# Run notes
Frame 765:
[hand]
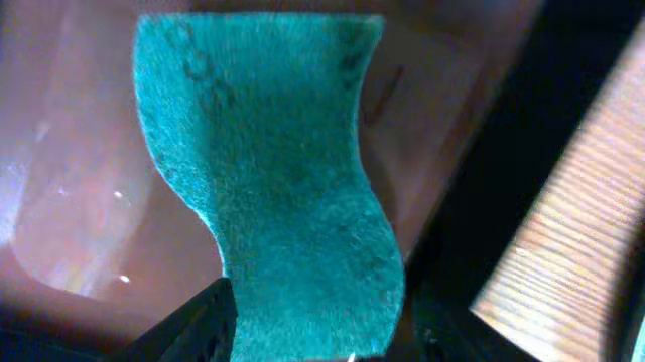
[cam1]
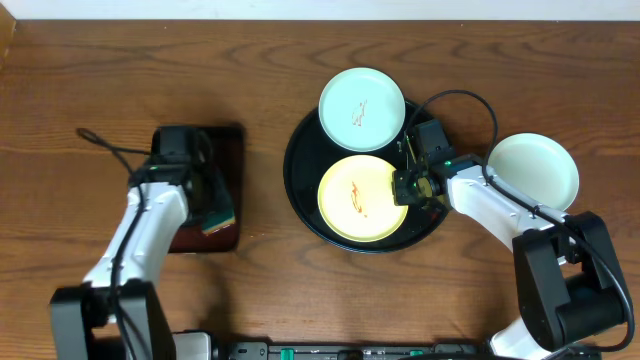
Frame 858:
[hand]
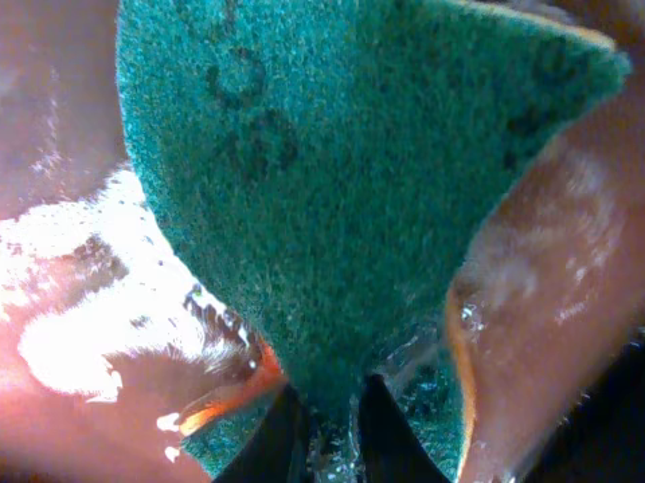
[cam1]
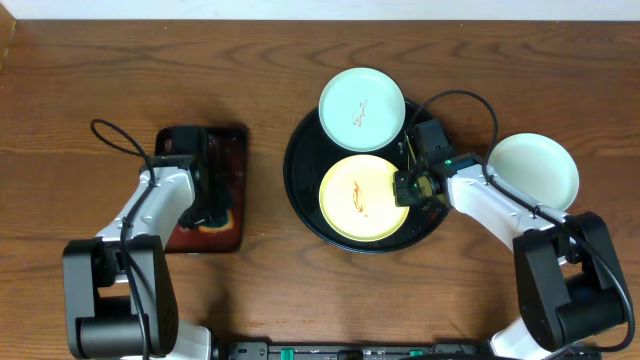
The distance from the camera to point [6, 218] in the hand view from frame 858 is 3.9 inches.
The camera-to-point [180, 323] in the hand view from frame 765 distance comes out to 2.6 inches.
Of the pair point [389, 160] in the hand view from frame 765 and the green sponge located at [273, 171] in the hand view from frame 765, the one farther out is point [389, 160] in the hand view from frame 765.
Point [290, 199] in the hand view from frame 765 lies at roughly 4.0 inches from the camera.
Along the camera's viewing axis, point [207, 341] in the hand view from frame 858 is 4.2 inches out.
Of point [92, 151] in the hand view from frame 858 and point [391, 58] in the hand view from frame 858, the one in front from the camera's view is point [391, 58] in the hand view from frame 858.
